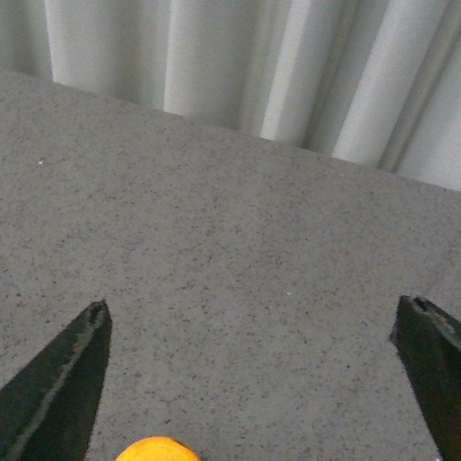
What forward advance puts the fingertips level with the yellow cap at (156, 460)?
about 0.025 metres

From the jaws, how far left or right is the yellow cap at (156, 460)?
left: 0.026 metres

